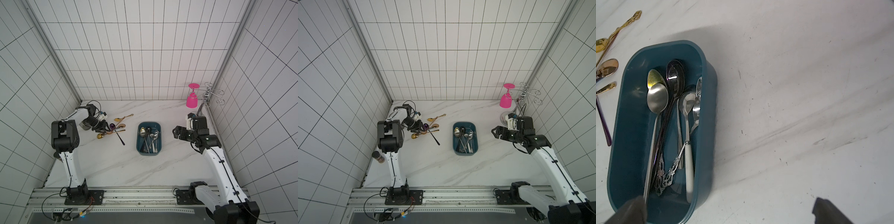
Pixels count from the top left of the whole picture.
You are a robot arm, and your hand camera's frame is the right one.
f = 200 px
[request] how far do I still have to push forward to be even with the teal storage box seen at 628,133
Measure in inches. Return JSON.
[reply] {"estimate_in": 8.4}
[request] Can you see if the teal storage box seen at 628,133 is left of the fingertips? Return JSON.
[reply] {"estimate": true}
